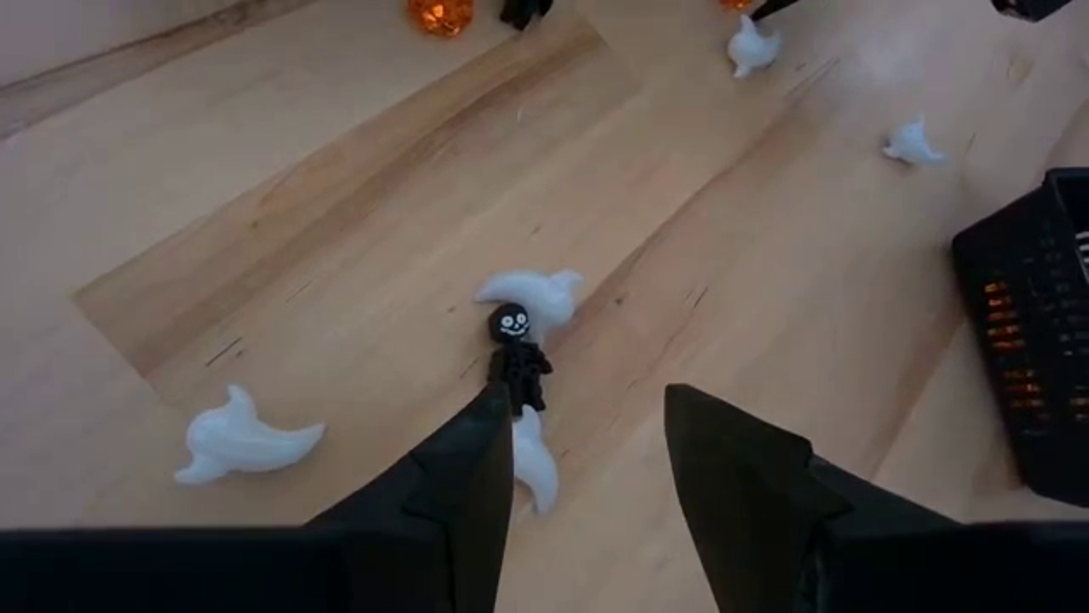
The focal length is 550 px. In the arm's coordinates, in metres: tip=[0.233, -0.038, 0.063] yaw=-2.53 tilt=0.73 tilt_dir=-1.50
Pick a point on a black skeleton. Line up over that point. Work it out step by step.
Black skeleton: at (518, 355)
Spot straight below the gripper: (485, 426)
Error right in the picture ≈ 0.006 m
Error up in the picture ≈ 0.021 m
Picture right, in the arm's axes = (cos(yaw), sin(yaw)) = (cos(-2.53), sin(-2.53)) = (-0.819, -0.574)
Picture up, in the arm's axes = (-sin(yaw), cos(yaw)) = (0.574, -0.819)
Move = error right × picture right + error up × picture up = 0.006 × (-0.819, -0.574) + 0.021 × (0.574, -0.819) = (0.007, -0.021) m
Goal = tip + move = (0.233, -0.038) + (0.007, -0.021) = (0.240, -0.059) m
Distance to move = √(0.007² + (-0.021)²) = 0.022 m
Lined up to begin with (within 0.02 m)? 0.022 ≥ 0.02, so no
